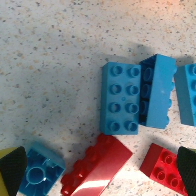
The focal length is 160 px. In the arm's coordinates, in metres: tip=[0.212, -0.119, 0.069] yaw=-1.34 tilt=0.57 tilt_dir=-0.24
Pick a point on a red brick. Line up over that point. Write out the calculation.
Red brick: pixel (97, 167)
Spot straight below the gripper: (84, 135)
Gap right in the image ~ 0.005 m
Gap up in the image ~ -0.019 m
Image right, in the arm's axes = (cos(yaw), sin(yaw)) = (cos(-1.34), sin(-1.34)) = (0.229, -0.973)
Image up, in the arm's axes = (-sin(yaw), cos(yaw)) = (0.973, 0.229)
Move = gap right * image right + gap up * image up = 0.005 * (0.229, -0.973) + (-0.019) * (0.973, 0.229) = (-0.017, -0.009) m
New position = tip + move = (0.212, -0.119) + (-0.017, -0.009) = (0.195, -0.128) m
Length of the move = sqrt((-0.017)**2 + (-0.009)**2) = 0.019 m
Lined up before moving (within 0.02 m)? 0.019 < 0.02, so yes
